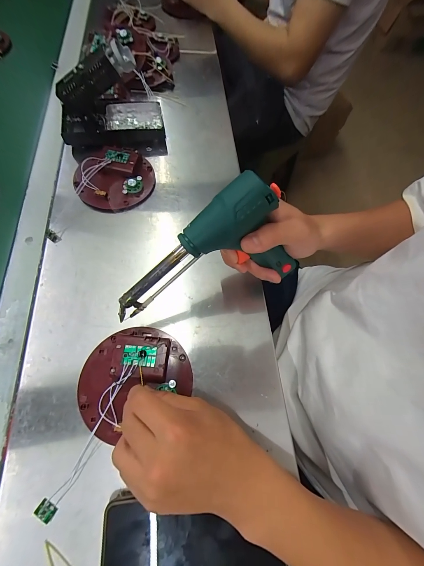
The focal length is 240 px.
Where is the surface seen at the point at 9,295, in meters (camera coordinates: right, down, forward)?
(-0.252, 0.016, 0.299)

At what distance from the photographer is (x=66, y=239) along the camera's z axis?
34.8 centimetres

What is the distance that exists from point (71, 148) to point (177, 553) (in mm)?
549

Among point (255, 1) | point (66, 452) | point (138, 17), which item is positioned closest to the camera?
point (66, 452)

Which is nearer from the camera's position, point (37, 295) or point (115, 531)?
point (115, 531)

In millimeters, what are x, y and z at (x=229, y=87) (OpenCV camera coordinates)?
(63, -716, 882)

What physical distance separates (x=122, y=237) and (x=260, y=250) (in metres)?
0.22

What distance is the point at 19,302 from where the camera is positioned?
299mm

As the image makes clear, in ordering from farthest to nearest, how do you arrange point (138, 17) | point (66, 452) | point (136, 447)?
1. point (138, 17)
2. point (66, 452)
3. point (136, 447)

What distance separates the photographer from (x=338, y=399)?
0.781 ft

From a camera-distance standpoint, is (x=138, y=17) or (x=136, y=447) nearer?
(x=136, y=447)

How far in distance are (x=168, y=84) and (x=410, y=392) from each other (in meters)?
0.64

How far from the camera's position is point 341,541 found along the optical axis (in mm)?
195

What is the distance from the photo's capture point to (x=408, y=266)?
213 mm

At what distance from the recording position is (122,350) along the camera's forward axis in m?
0.27

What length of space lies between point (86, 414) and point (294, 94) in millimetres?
925

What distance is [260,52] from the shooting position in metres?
0.62

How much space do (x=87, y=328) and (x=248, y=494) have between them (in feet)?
0.79

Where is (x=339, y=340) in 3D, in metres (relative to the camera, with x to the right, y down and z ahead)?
(0.140, 0.062, 0.263)

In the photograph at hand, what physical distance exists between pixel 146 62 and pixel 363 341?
0.61 metres

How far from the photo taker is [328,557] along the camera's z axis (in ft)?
0.62

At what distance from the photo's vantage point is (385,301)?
0.23 meters
